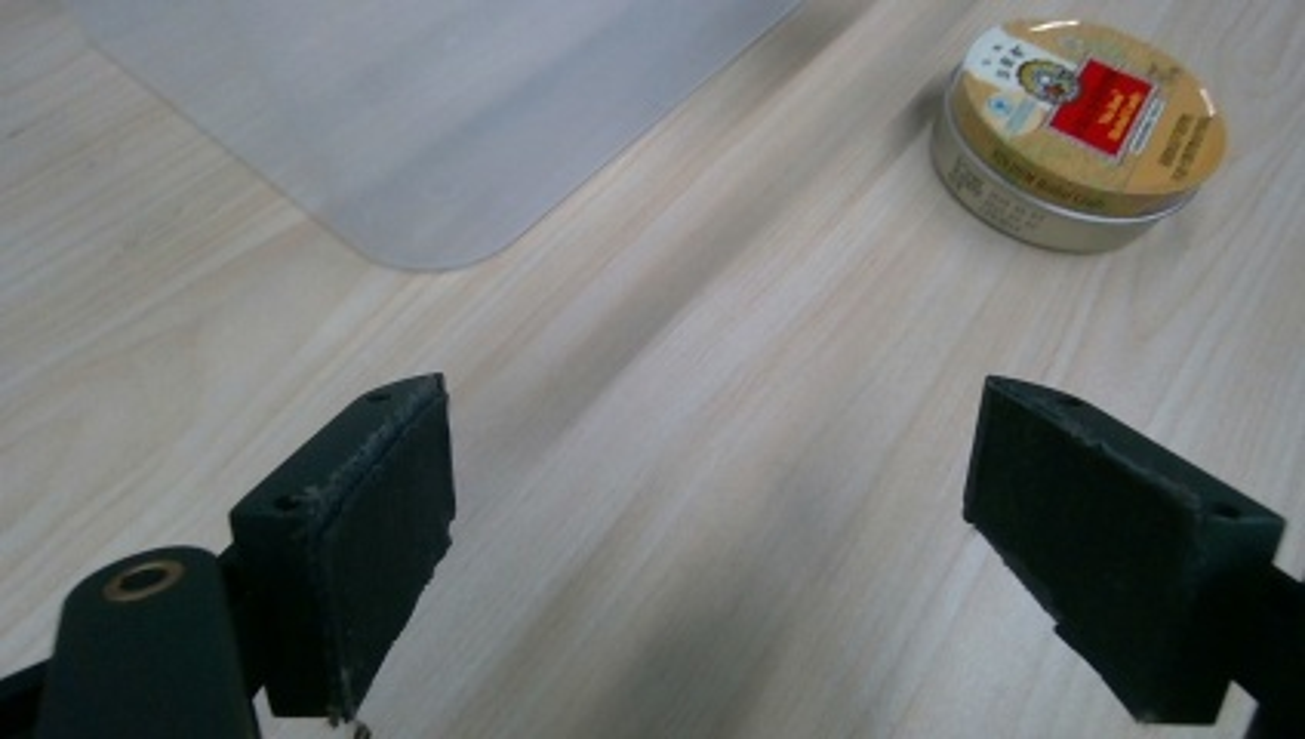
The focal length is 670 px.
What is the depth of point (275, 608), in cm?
6.4
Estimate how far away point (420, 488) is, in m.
0.082
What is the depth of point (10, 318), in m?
0.158
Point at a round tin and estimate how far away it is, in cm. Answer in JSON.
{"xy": [1081, 137], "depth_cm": 17.1}
